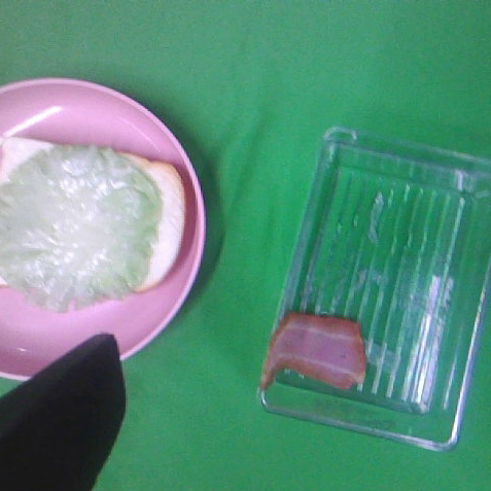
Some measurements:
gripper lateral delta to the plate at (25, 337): 20 centimetres to the left
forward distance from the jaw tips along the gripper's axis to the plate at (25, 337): 22 centimetres
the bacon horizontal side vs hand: right
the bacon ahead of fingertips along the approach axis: 22 centimetres
